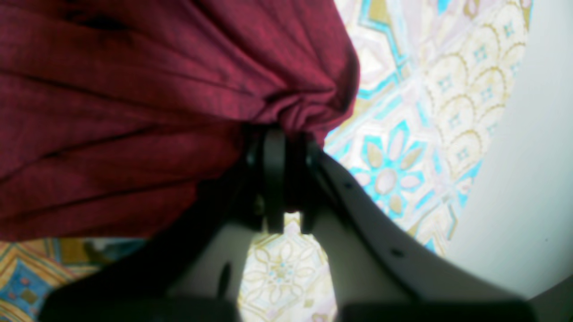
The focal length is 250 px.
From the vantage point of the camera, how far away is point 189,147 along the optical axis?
0.336 feet

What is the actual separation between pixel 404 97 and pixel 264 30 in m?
0.089

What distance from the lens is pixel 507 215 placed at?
216mm

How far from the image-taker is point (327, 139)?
13.1 centimetres

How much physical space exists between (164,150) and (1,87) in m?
0.053

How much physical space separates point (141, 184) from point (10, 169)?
42 millimetres

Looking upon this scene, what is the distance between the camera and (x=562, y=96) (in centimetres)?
19.0

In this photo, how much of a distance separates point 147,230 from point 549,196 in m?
0.340

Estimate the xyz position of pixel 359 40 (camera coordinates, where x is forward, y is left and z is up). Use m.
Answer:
(0.119, -0.036, 0.059)

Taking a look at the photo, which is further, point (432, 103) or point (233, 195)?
point (432, 103)

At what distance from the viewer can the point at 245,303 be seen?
148mm

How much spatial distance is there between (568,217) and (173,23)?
40.9cm

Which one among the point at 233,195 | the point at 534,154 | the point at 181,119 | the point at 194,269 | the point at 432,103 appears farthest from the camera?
the point at 534,154

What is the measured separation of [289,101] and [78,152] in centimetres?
8.5

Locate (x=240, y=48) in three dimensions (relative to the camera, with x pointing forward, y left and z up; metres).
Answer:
(0.095, 0.018, 0.044)

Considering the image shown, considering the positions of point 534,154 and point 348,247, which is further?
point 534,154

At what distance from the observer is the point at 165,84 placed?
92 mm

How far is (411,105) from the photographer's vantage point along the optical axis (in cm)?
14.2

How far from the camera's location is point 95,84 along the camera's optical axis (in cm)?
8.7

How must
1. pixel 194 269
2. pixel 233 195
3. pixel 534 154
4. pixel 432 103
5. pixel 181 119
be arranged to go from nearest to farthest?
pixel 194 269, pixel 233 195, pixel 181 119, pixel 432 103, pixel 534 154

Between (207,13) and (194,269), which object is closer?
(194,269)

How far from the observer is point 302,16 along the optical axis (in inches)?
3.89

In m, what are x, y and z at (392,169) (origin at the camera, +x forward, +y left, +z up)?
(0.153, -0.067, -0.005)
